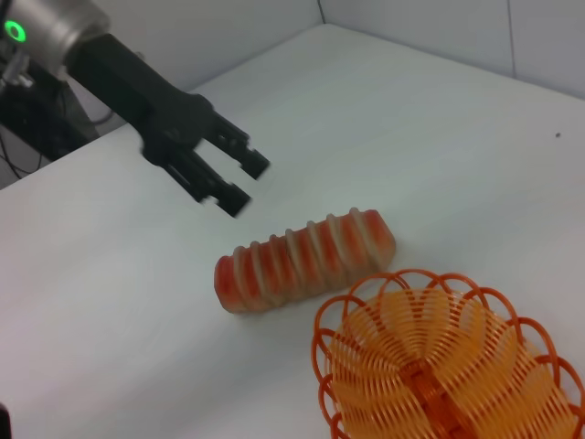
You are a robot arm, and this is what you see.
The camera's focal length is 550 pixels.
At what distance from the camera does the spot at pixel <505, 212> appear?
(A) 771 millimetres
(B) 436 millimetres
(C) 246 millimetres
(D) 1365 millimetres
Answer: B
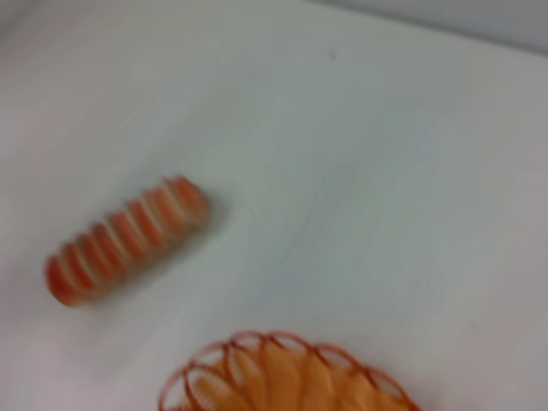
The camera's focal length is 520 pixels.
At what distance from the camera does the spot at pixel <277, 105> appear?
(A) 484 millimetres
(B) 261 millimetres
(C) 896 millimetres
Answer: A
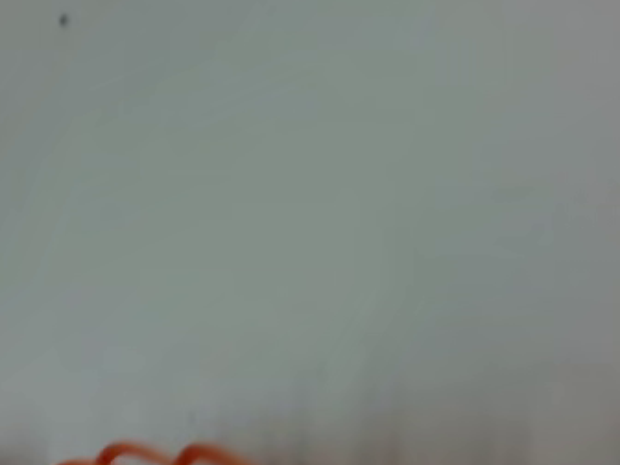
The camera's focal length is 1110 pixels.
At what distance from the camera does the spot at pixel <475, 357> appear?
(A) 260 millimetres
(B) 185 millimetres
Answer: A
